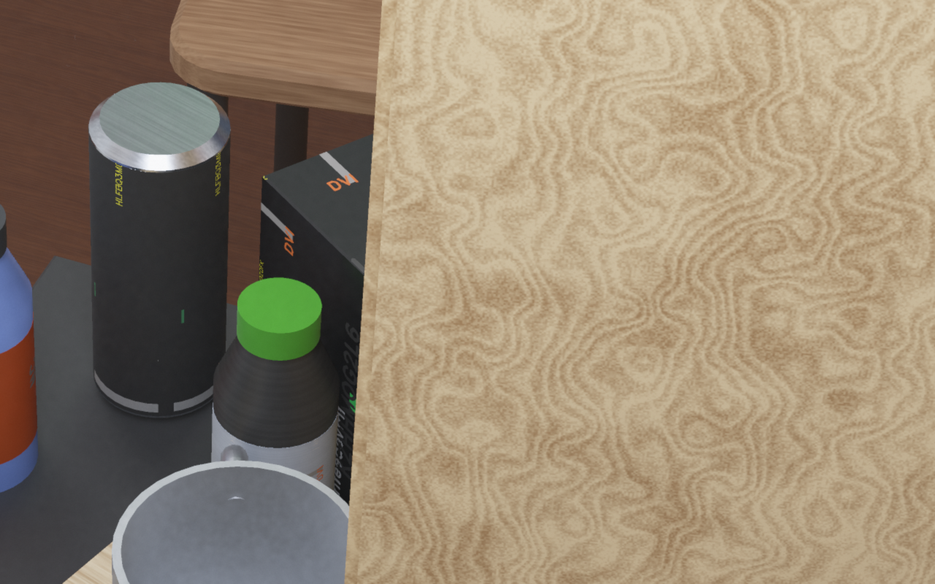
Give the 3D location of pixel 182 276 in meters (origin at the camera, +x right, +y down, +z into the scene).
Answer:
(-0.109, -0.006, 1.062)

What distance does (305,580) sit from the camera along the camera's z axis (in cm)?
98.5

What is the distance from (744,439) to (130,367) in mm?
459

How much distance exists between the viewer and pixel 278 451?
1.005 m

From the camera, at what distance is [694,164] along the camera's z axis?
625mm

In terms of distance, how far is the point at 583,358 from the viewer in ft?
2.183

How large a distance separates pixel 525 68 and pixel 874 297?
0.337 ft

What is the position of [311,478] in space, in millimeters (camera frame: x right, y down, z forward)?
(-54, 64, 955)

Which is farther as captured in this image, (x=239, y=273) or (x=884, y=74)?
(x=239, y=273)

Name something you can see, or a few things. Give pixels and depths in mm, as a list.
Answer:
- can (158, 247): 1050 mm

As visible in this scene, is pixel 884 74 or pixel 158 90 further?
pixel 158 90

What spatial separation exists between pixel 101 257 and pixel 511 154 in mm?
465

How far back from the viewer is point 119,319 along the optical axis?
1.079 meters

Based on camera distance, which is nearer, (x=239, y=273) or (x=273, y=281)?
(x=273, y=281)

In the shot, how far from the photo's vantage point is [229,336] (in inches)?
45.44

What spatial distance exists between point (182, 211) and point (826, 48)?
47.7 centimetres

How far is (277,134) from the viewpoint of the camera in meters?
2.364

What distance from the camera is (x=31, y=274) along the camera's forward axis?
2359mm
